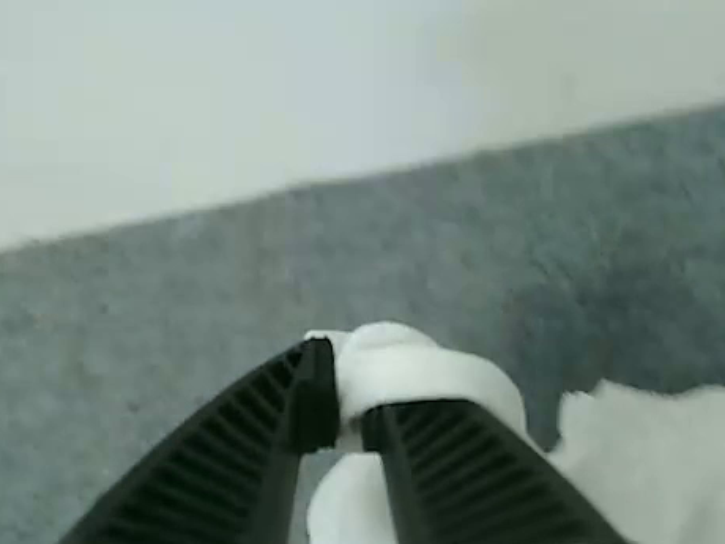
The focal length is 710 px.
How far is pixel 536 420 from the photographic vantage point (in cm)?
33.3

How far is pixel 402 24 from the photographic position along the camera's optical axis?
339 mm

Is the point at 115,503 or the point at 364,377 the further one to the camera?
the point at 364,377

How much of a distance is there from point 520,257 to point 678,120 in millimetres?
124

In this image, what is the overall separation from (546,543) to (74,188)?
1.327ft

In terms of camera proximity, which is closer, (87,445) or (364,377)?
(364,377)

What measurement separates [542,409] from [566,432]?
1.8cm

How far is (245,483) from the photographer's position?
0.097 m

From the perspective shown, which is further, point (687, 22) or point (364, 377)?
point (687, 22)

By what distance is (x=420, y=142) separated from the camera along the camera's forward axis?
0.409 meters

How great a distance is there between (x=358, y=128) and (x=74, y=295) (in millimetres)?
198

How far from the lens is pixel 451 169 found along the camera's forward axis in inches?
16.37

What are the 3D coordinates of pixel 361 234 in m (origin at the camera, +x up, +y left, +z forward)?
(0.022, 0.000, 0.408)

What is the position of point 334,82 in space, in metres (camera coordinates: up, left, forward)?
(0.099, 0.014, 0.369)

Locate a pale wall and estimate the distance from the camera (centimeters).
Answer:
(356, 2), 32.7 centimeters

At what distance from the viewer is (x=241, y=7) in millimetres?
327

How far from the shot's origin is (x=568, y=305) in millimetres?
357

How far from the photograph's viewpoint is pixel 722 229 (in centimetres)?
35.7
